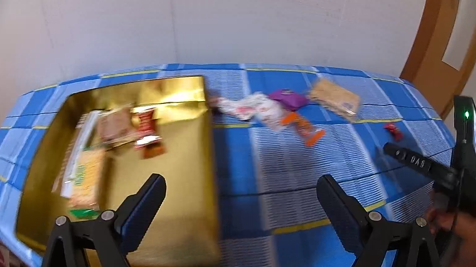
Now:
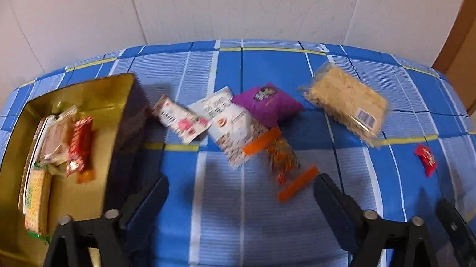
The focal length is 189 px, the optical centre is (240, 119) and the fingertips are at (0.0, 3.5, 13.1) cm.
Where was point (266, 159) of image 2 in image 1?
[294, 127]
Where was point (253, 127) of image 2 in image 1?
[284, 110]
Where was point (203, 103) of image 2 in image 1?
[247, 99]
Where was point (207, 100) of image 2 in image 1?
[249, 97]
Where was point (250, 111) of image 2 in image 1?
[280, 102]
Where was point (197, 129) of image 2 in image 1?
[250, 113]
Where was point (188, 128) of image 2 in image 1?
[243, 112]
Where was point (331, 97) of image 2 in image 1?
[325, 95]
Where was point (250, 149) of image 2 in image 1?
[284, 121]
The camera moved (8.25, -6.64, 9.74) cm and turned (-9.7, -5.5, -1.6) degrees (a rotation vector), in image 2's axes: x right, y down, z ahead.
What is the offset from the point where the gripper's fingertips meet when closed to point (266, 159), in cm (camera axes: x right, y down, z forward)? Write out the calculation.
Match in image 1: (294, 127)
Lens distortion: small
With the camera's turn undone = (294, 127) rotated by (9.7, 5.5, 1.6) degrees = (315, 96)
Shift in y = 96 - 159 = -63 px
Pixels from centre = 96 - 119 = -23 px
Depth = (focal length · move down - pixels from centre · move ahead) / shift = (189 · (-6.64) - (-23) · 9.74) / (-63) = (-1254.96 - (-224.02)) / (-63) = -1030.94 / (-63) = 16.4 cm
Right of the camera = (x - centre x) · depth / focal length = (266 - 240) · 16.4 / 189 = 2.3 cm
Down from the camera = (y - centre y) · depth / focal length = (159 - 119) · 16.4 / 189 = 3.5 cm
Offset = (right, down, depth) - fingertips = (2.3, 3.5, 16.4) - (0.0, 3.5, 13.1) = (2.3, 0.0, 3.3) cm
Between the fingers? no
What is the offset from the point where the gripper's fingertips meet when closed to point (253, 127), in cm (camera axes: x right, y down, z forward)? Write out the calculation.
Match in image 1: (284, 110)
Lens distortion: small
With the camera's turn undone = (284, 110) rotated by (9.7, 5.5, 1.6) degrees = (306, 78)
Shift in x = 306 - 253 = 53 px
Pixels from centre = 306 - 240 = 66 px
Depth = (focal length · move right - pixels from centre · move ahead) / shift = (189 · 8.25 - 66 · 9.74) / 53 = (1559.25 - 642.84) / 53 = 916.41 / 53 = 17.3 cm
Right of the camera = (x - centre x) · depth / focal length = (253 - 240) · 17.3 / 189 = 1.2 cm
Down from the camera = (y - centre y) · depth / focal length = (127 - 119) · 17.3 / 189 = 0.7 cm
Offset = (right, down, depth) - fingertips = (1.2, 0.7, 17.3) - (0.0, 3.5, 13.1) = (1.2, -2.8, 4.2) cm
Between the fingers? no
